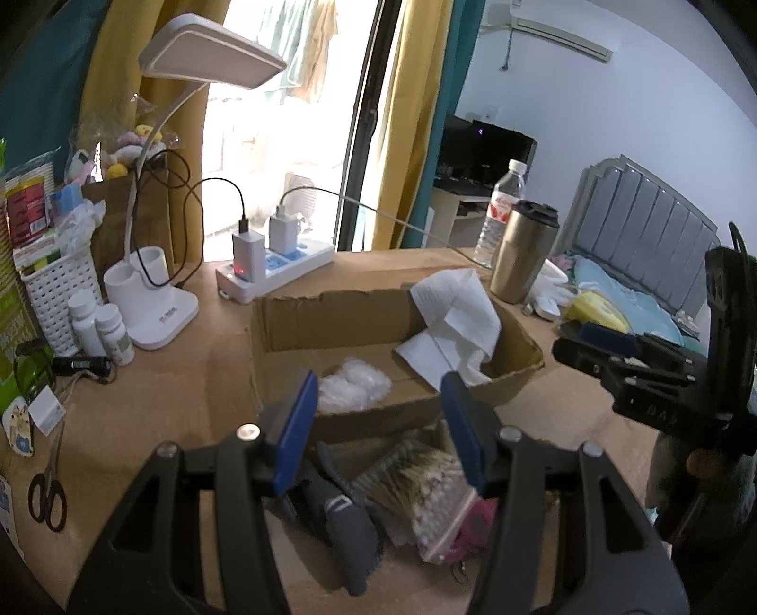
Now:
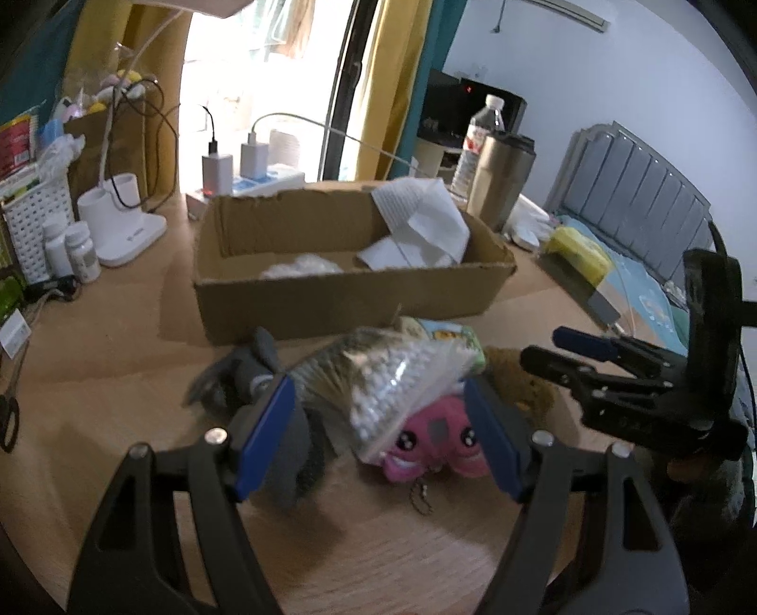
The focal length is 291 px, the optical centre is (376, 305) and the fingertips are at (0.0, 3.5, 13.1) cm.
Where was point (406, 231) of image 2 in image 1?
[442, 326]
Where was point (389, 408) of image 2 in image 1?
[443, 517]
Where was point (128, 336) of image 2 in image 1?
[178, 435]
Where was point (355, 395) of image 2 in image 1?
[415, 510]
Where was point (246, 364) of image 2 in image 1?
[315, 484]
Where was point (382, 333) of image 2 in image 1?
[434, 455]
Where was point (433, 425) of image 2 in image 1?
[473, 520]
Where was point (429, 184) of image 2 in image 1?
[463, 275]
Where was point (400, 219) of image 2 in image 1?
[437, 315]
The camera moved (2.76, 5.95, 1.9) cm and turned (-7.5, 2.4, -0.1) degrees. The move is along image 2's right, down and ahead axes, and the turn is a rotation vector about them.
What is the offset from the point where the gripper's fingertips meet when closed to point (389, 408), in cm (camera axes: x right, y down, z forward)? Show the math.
Match in image 1: (443, 517)
Lens distortion: too large to triangulate
Depth: about 13.5 cm
Right of the camera: about 0.6 cm
Down from the camera: about 5.0 cm
From the fingertips = (right, down, depth) - fingertips = (0.6, 5.0, 13.5) - (0.0, 3.5, 13.1) = (0.6, 1.5, 0.4) cm
Is that point where the fingertips would close? maybe
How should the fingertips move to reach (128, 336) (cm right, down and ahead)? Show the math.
Match in image 1: (178, 435)
Lens distortion: too large to triangulate
Depth: about 17.2 cm
Right of the camera: about -20.3 cm
Down from the camera: about 2.5 cm
From the fingertips = (right, down, depth) - fingertips = (-20.3, 2.5, 17.2) - (0.0, 3.5, 13.1) = (-20.3, -1.0, 4.1) cm
Is that point where the fingertips would close? no
